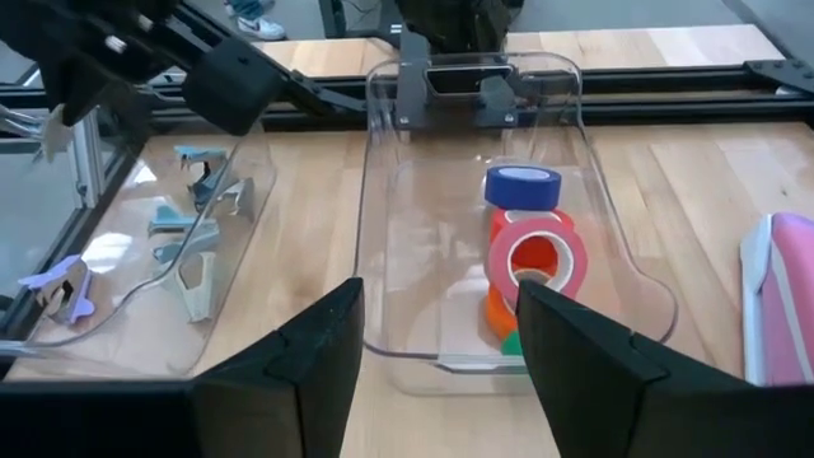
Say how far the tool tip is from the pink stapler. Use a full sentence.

Measured from the fingertips, the pink stapler is 12.2in away.

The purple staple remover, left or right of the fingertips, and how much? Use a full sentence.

In the left-right direction, the purple staple remover is displaced from the claw by 10.9in to the left.

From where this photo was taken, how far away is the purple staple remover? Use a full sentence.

The purple staple remover has a depth from the camera of 12.7in.

